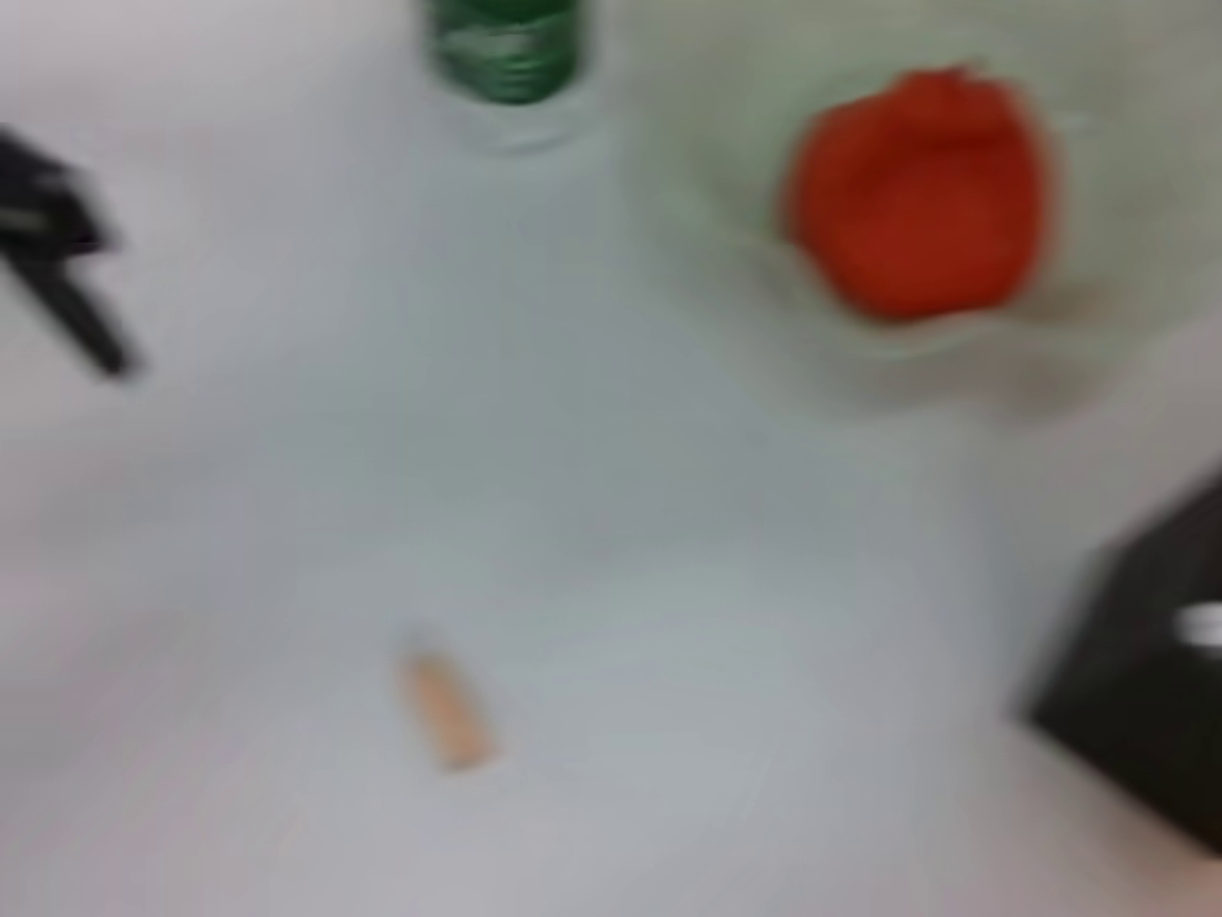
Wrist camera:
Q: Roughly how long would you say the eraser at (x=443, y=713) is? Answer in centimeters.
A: approximately 3.8 cm
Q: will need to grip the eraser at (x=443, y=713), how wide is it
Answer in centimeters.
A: approximately 1.7 cm
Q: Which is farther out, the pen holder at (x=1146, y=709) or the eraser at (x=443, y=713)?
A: the eraser
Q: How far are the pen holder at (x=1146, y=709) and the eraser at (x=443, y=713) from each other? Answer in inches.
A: approximately 7.7 in
